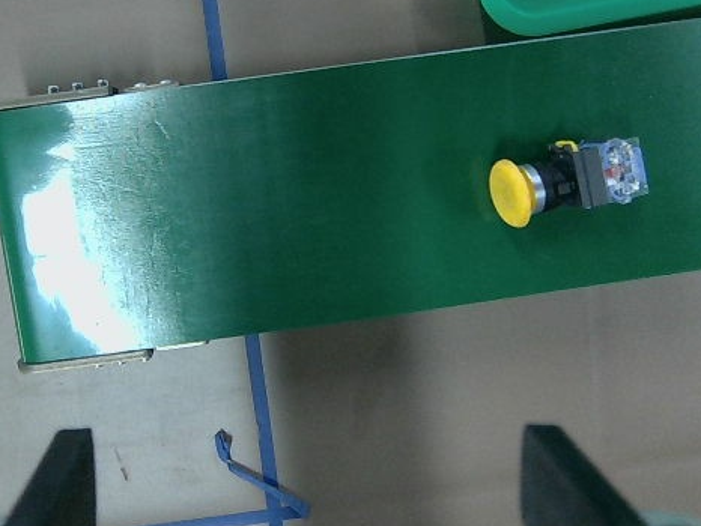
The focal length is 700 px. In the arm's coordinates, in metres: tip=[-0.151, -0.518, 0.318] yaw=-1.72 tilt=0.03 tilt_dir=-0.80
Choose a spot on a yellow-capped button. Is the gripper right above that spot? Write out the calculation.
Yellow-capped button: at (512, 188)
Where the gripper would land: (270, 250)
Error right in the picture ≈ 0.134 m
Error up in the picture ≈ 0.035 m
Picture right, in the arm's axes = (cos(yaw), sin(yaw)) = (cos(-1.72), sin(-1.72)) = (-0.149, -0.989)
Picture up, in the arm's axes = (-sin(yaw), cos(yaw)) = (0.989, -0.149)
Move = error right × picture right + error up × picture up = 0.134 × (-0.149, -0.989) + 0.035 × (0.989, -0.149) = (0.015, -0.138) m
Target = tip + move = (-0.151, -0.518) + (0.015, -0.138) = (-0.136, -0.656) m
Length of the move = √(0.015² + (-0.138)²) = 0.139 m
Lined up (within 0.02 m)? 0.139 ≥ 0.02, so no
